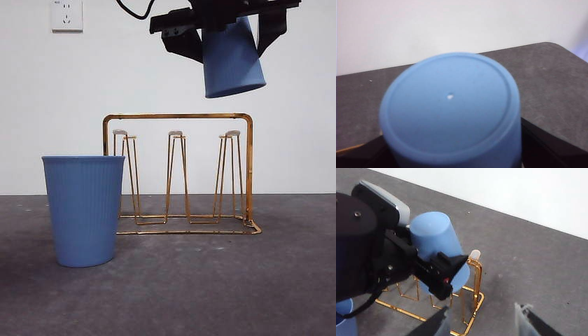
The rack at (x=475, y=291) sits forty-two centimetres from the gripper's fingertips.
Centering the tool tip on the held cup at (x=436, y=245) calls for a sideways translation of six centimetres left.
In camera coordinates, the held cup at (x=436, y=245) has a depth of thirty-three centimetres.
